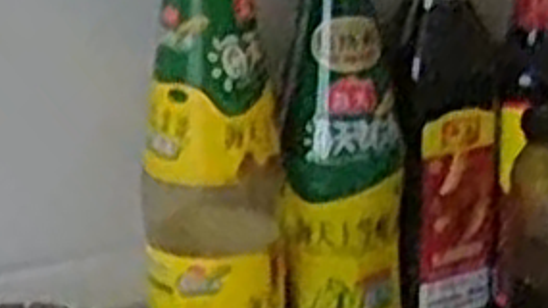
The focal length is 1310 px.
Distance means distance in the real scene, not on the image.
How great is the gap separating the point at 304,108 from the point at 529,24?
0.166 meters

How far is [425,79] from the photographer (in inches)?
27.65

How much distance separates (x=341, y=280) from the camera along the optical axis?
2.196 ft

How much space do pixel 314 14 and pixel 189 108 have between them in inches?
3.37

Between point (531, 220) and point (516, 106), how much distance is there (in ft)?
0.206

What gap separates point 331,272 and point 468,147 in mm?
107

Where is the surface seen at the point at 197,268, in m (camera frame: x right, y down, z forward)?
(-0.037, 0.055, 0.632)

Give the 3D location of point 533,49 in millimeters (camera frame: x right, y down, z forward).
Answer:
(144, -58, 725)

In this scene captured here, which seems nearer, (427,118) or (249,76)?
(249,76)

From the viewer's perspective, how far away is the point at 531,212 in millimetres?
706

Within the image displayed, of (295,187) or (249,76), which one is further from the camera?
(295,187)

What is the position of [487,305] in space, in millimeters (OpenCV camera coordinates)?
(119, 85, 731)

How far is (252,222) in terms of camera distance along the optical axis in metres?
0.647

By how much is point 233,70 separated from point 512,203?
19.7 cm

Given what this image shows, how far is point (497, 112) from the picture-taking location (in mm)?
716

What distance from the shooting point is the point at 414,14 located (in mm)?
695

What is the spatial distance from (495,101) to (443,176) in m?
0.053

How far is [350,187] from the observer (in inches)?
25.93

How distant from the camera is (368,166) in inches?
25.67

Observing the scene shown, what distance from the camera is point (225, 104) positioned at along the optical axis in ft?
1.997
